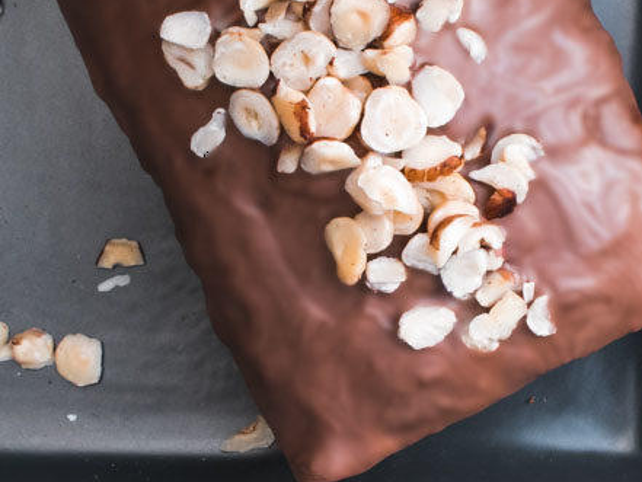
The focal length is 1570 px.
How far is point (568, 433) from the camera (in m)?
0.42
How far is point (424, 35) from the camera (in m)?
0.36
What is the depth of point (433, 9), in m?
0.35
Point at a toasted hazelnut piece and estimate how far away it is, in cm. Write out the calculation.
Position in the image: (347, 248)
Edge pixels: (339, 217), (354, 283)
Apparent size = sqrt((354 - 339)**2 + (283 - 217)**2) = 68 px
Actual size ~ 1.5 cm
Distance = focal length * actual size / apparent size = 1570 * 1.5 / 68 = 34.6 cm
